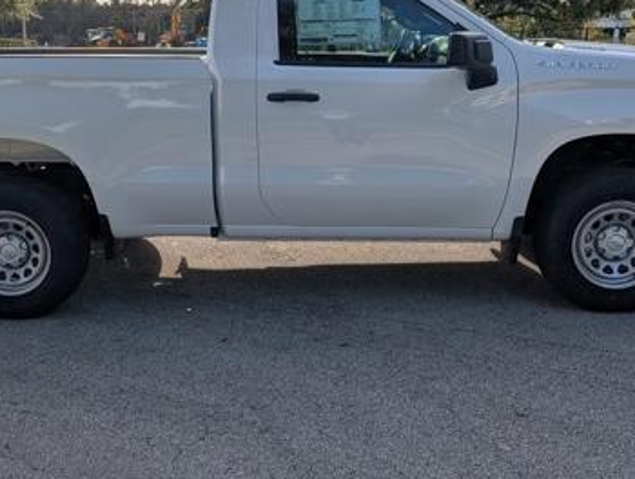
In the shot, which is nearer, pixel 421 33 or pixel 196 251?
pixel 421 33

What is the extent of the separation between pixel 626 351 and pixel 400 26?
2.21 m

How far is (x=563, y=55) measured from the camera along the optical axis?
15.9ft

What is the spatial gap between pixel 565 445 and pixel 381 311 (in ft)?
5.90

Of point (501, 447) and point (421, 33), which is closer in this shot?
point (501, 447)

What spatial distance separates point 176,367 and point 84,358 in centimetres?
54

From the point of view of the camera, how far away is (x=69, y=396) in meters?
4.04

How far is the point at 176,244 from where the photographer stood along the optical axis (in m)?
6.85

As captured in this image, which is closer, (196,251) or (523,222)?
(523,222)

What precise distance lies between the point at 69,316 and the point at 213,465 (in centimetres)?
213

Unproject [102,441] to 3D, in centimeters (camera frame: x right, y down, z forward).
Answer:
(-92, 86, 359)

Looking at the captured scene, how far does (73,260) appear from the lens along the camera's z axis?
4.98m

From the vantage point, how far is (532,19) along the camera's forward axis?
99.9 feet

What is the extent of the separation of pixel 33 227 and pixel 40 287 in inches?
14.3

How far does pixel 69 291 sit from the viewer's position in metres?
5.06

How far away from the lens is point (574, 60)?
480 centimetres

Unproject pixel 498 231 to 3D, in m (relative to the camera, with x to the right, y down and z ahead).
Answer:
(1.08, -0.05, 5.02)

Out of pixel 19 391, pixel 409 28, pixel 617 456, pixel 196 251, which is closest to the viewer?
pixel 617 456

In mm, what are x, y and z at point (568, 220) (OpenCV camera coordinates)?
(1481, -116, 4952)

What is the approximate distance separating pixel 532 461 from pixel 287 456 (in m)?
0.99

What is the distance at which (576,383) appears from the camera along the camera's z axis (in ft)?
13.6

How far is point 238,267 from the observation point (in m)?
6.16

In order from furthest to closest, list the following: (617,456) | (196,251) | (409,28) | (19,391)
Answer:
(196,251), (409,28), (19,391), (617,456)
